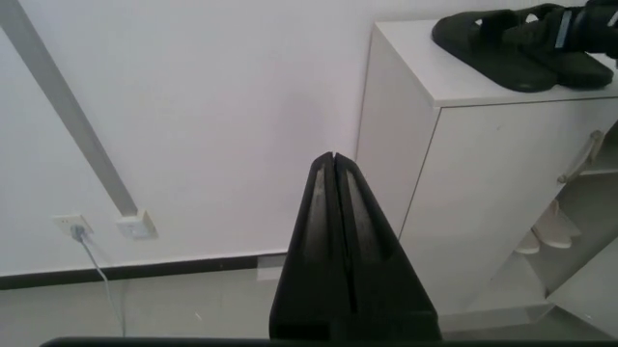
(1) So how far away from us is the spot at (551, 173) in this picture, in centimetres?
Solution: 43.9 cm
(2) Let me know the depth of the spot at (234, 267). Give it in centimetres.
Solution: 100.3 cm
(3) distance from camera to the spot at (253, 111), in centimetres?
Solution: 63.2 cm
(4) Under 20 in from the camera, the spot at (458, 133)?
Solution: yes
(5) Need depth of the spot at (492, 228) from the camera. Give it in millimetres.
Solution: 522 mm
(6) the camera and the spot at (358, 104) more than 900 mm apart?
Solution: no
